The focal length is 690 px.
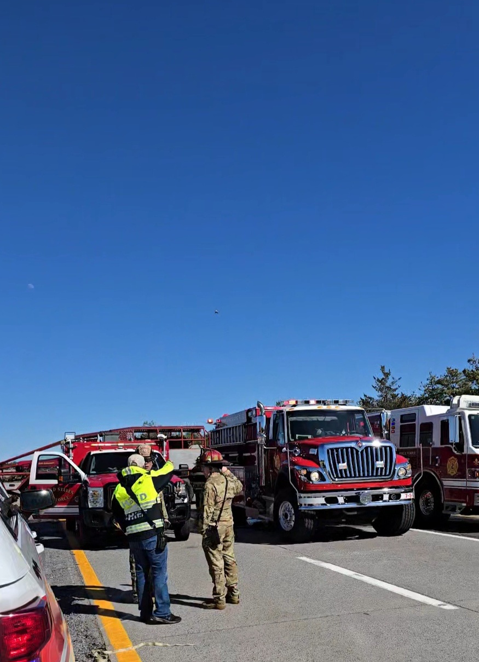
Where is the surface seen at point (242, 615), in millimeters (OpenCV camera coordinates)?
(33, 2824, 6807)

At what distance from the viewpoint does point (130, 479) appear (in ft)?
21.8

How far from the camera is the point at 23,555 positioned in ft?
7.76

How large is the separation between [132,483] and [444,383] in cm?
3971

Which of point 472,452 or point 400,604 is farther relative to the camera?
point 472,452

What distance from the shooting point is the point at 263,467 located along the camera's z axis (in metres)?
13.7

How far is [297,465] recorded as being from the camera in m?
12.2

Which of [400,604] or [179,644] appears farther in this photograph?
[400,604]

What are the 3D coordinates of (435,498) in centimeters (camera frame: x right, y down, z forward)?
(428, 366, 1496)

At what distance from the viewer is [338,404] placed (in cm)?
1414

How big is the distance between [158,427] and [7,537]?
20069 mm

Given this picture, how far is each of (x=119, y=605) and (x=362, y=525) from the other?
8.96 meters

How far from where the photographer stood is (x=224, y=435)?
17.5 metres

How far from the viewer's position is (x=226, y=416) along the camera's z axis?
57.5 ft

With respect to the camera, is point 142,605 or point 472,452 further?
point 472,452

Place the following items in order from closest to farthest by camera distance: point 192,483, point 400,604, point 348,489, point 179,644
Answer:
point 179,644 < point 400,604 < point 348,489 < point 192,483

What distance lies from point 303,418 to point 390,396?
37793 millimetres

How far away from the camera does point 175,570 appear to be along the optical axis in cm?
961

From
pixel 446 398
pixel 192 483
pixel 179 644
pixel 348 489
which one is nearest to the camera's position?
pixel 179 644

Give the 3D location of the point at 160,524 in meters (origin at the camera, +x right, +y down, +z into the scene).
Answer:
(-0.76, 1.86, 6.60)

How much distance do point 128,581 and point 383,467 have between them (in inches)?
213

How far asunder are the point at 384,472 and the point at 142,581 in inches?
262

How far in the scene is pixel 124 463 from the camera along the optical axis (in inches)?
548
